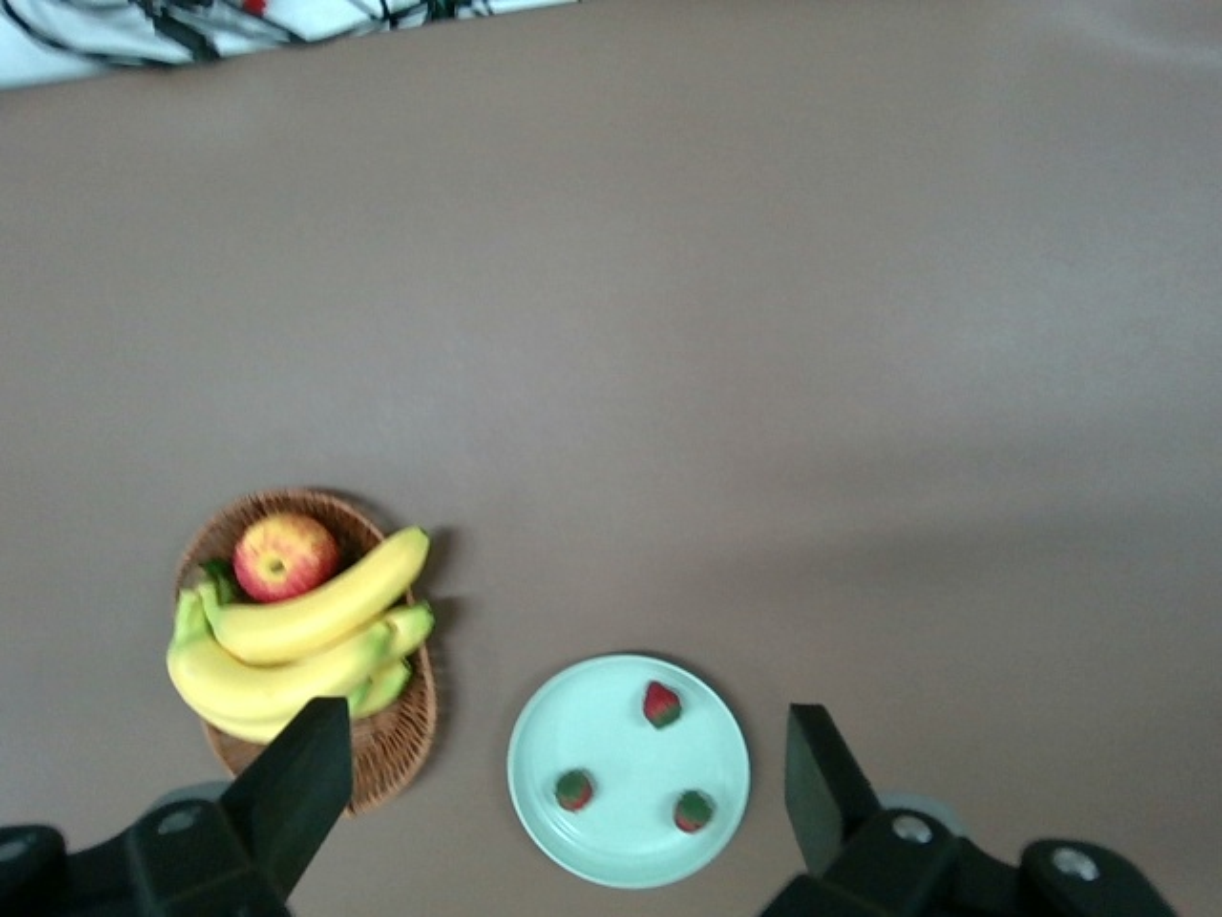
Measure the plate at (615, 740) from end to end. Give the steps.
Actual size ≈ 20.3 cm
Opposite edges: (542, 685), (714, 856)
Size in the image = √((714 - 542)² + (856 - 685)²) = 243 px
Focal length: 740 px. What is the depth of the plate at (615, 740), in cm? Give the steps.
Depth = focal length × actual size / size in the image = 740 × 20.3 / 243 = 61.8 cm
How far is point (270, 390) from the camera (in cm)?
63.0
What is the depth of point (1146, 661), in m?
0.606
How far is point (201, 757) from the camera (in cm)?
65.3
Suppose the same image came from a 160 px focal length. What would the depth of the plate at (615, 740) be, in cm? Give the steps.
Depth = focal length × actual size / size in the image = 160 × 20.3 / 243 = 13.4 cm
